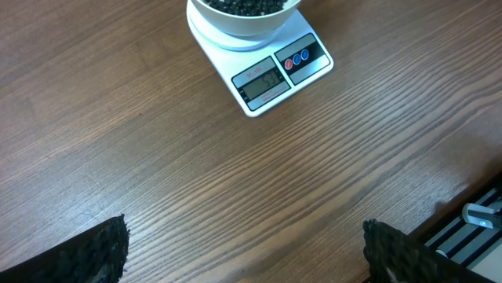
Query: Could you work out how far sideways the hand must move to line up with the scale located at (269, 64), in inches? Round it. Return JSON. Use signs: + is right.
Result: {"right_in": 1}
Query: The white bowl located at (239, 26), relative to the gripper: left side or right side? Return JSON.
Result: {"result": "left"}
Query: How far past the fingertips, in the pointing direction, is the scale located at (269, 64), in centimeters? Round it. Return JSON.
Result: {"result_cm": 30}
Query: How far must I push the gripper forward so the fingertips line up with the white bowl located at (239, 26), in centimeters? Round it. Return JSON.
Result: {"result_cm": 25}
